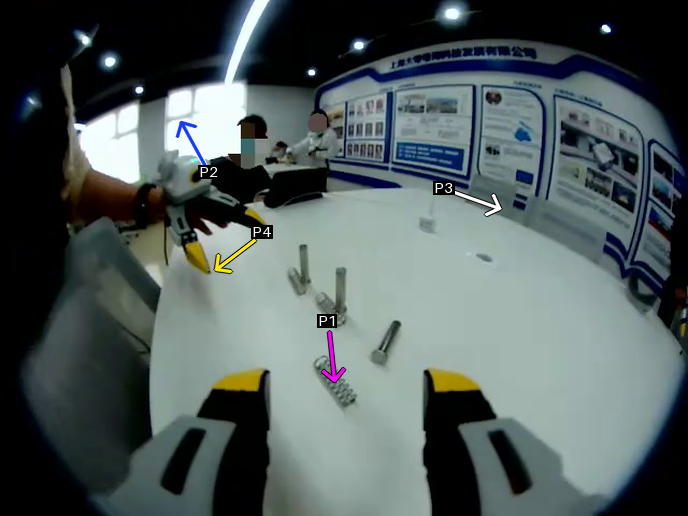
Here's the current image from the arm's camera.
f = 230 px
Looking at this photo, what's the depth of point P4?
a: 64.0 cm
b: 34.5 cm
b
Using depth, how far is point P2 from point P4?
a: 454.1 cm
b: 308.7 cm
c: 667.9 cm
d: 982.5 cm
a
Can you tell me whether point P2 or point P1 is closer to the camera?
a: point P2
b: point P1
b
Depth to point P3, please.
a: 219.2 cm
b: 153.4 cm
b
